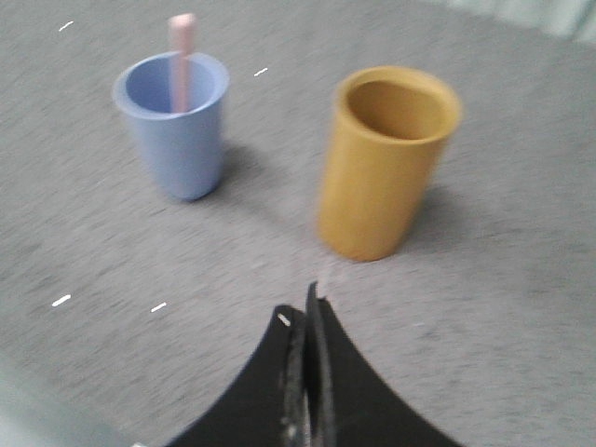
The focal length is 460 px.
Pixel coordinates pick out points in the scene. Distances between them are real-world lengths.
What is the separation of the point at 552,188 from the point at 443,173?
0.104 meters

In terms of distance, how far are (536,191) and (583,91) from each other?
19.7cm

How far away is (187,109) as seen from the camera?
331 millimetres

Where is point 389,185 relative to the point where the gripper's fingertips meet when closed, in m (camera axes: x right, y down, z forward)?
(0.061, -0.050, 0.195)

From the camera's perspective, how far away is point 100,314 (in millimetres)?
344

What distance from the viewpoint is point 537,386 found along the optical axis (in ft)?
1.064

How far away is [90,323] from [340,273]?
19.3 centimetres

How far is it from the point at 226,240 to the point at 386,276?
0.451 ft

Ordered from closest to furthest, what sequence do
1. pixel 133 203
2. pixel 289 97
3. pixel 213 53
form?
pixel 133 203, pixel 289 97, pixel 213 53

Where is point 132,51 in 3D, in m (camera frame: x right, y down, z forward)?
(-0.199, -0.198, 0.567)

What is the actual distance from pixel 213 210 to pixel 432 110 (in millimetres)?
204

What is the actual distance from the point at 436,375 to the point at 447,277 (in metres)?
0.085

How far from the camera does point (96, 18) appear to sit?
61.1 cm

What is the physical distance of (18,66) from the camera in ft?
1.762

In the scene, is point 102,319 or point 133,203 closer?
point 102,319

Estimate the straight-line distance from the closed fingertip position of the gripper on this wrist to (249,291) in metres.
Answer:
0.251

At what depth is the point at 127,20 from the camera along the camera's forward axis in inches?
24.05

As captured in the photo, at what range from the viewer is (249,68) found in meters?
0.556

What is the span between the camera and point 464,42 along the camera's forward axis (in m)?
0.609

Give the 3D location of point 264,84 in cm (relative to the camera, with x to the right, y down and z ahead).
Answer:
(-3.6, -15.0, 53.7)

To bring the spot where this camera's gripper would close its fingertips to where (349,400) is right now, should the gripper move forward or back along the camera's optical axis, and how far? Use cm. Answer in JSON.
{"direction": "back", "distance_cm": 4.5}

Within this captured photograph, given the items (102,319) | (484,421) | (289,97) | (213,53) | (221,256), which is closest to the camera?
(484,421)

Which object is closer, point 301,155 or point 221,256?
point 221,256

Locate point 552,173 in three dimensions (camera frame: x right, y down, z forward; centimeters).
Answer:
(25.8, -3.9, 46.3)

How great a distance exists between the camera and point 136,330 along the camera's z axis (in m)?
0.338

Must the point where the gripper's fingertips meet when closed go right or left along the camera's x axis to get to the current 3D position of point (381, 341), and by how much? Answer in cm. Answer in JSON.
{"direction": "right", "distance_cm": 6.1}
